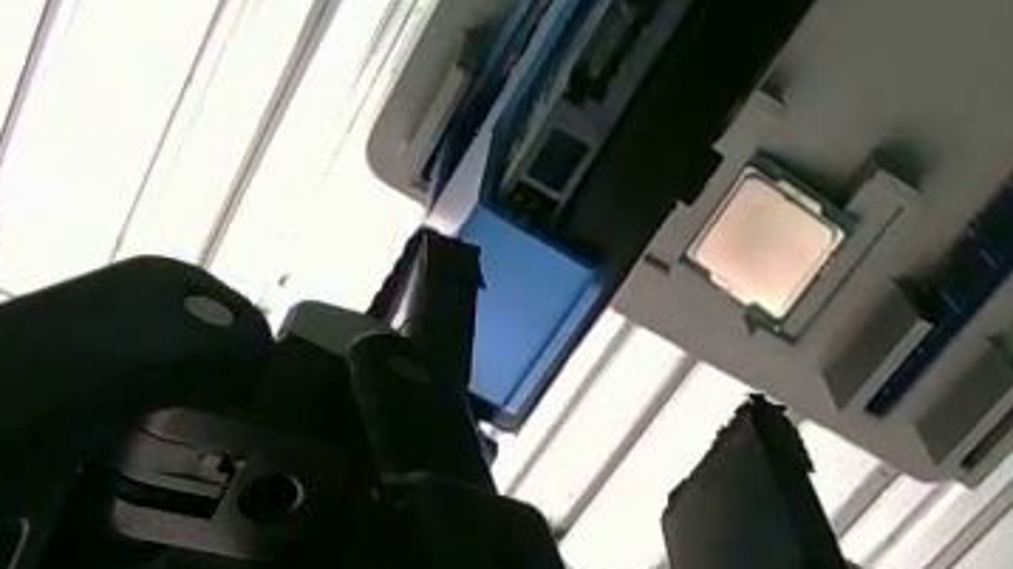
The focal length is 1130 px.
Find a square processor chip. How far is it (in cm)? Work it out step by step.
Pixel: (765, 244)
Edges: (729, 292), (797, 201)
Apparent size = sqrt((797 - 729)^2 + (292 - 201)^2) = 114 px
Physical size: about 3.0 cm
Distance = focal length * physical size / apparent size = 1130 * 3.0 / 114 = 29.7 cm
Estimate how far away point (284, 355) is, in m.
0.116
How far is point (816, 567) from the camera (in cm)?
12.2
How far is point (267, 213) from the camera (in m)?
0.326
